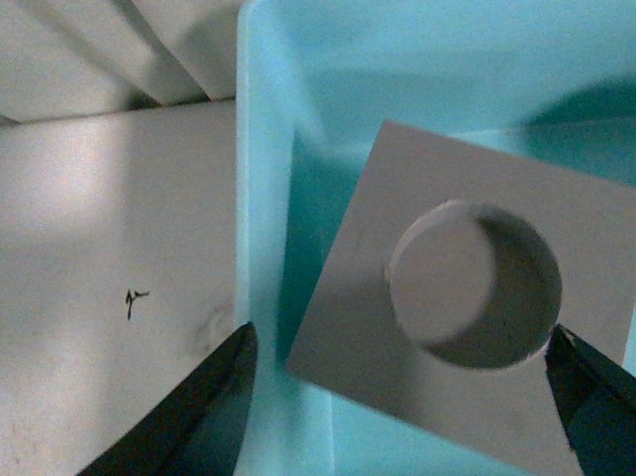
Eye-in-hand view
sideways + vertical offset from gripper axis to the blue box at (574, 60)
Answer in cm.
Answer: right: 8.5 centimeters / up: 3.7 centimeters
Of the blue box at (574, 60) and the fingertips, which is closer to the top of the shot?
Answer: the blue box at (574, 60)
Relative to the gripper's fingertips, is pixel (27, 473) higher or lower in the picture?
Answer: lower
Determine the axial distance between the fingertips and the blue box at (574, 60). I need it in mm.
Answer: about 124 millimeters
